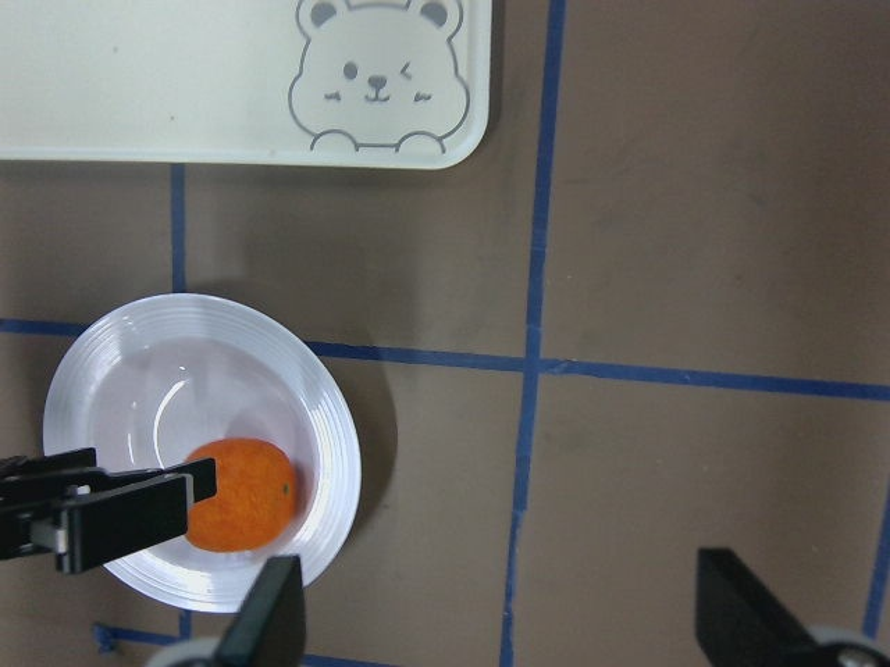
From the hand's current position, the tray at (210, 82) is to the left.
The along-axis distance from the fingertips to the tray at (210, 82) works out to 28 cm.
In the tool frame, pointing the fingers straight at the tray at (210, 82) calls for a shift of 17 cm left and 19 cm up.
